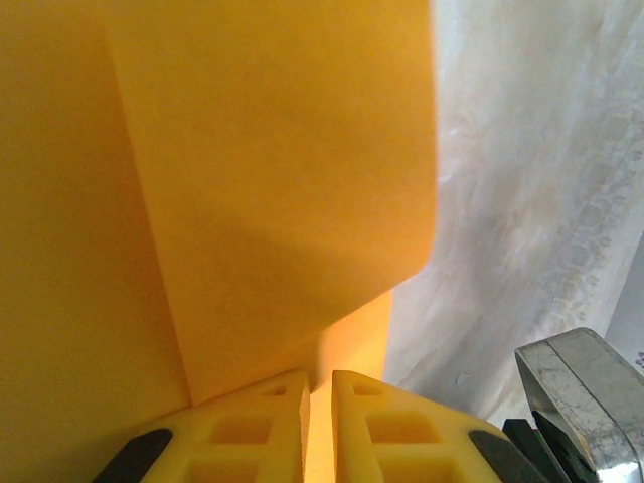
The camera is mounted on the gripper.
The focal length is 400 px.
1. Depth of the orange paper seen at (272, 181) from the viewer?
6.8 cm
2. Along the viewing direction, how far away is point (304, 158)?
7.1 cm
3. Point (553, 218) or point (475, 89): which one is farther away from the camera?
point (553, 218)
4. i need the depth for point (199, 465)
5.9 cm
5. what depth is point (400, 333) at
12.1 cm
